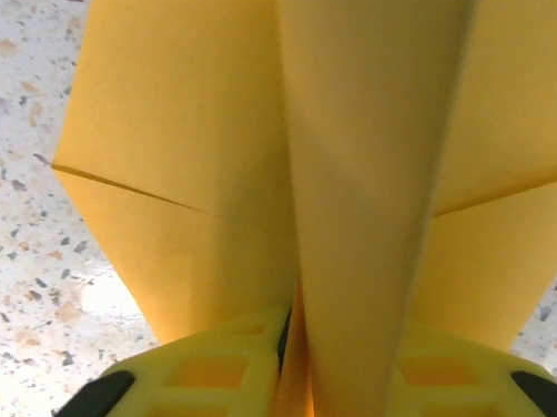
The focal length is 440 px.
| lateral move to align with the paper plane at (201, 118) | 2cm to the left |
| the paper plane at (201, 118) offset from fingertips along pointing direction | 1cm |
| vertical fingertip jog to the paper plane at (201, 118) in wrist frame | 4cm up |
